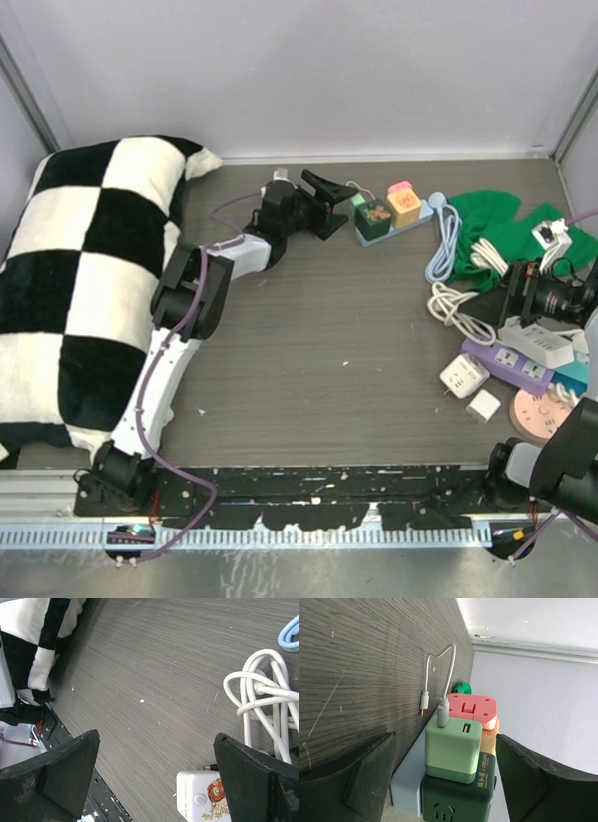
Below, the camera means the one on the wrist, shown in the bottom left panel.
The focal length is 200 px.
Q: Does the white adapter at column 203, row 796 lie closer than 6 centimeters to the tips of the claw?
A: No.
